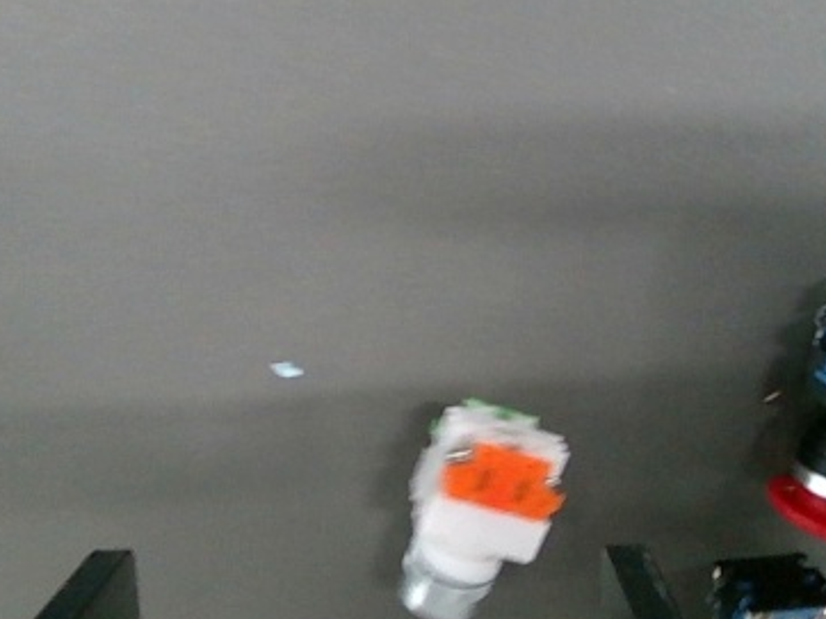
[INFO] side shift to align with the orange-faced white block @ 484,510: 2.6 cm right.
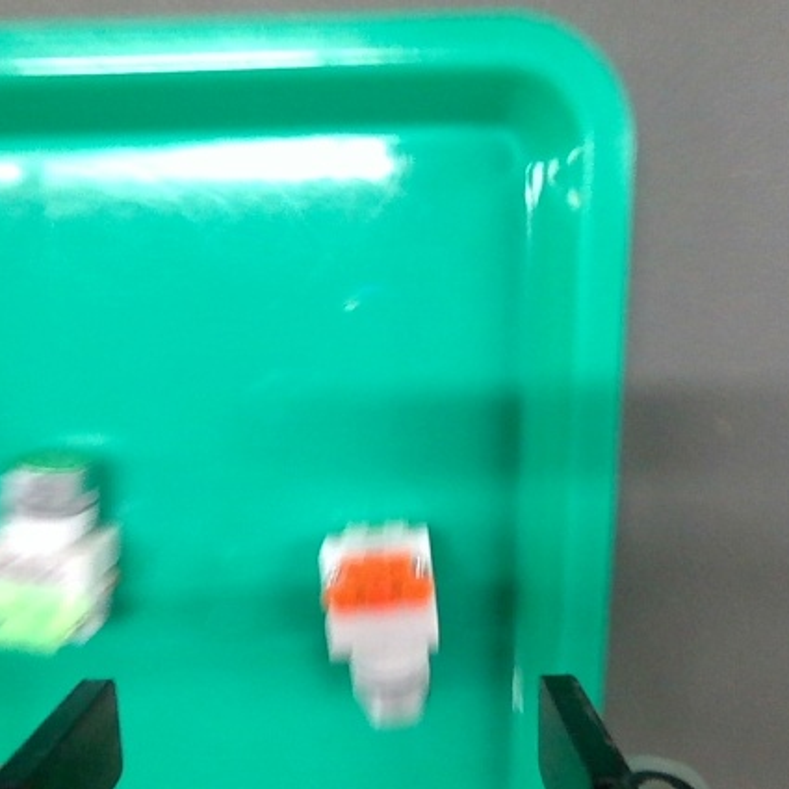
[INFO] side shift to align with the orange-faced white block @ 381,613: 1.2 cm right.
